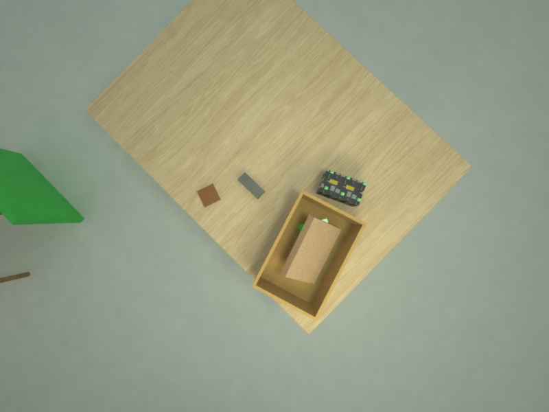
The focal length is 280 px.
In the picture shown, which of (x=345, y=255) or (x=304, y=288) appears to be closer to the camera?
(x=345, y=255)

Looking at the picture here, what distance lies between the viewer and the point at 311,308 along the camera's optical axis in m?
0.836

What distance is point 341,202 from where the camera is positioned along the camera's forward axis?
882 millimetres

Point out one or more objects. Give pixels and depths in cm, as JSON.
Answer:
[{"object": "block", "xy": [251, 185], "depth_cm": 88.6}, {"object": "tile", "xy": [208, 195], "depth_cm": 90.6}, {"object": "box", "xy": [341, 188], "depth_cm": 82.5}]

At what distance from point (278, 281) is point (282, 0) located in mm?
911

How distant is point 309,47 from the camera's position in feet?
3.015

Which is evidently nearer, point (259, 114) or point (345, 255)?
point (345, 255)

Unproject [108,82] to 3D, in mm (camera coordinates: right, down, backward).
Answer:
(-1042, -772, -1772)

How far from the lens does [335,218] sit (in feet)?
2.929

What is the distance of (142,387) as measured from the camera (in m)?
1.696

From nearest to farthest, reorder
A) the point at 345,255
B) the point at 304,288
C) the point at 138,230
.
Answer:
the point at 345,255
the point at 304,288
the point at 138,230

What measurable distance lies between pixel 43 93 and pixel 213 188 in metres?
1.667

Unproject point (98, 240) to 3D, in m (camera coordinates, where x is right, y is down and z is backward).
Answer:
(-1.081, 0.213, -1.737)

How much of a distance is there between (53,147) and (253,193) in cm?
162.0

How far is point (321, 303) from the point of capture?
0.774m

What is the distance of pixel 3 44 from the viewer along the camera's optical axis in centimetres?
180.4

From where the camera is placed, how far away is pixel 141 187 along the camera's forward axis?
1741 millimetres

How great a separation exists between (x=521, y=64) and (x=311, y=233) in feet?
6.173
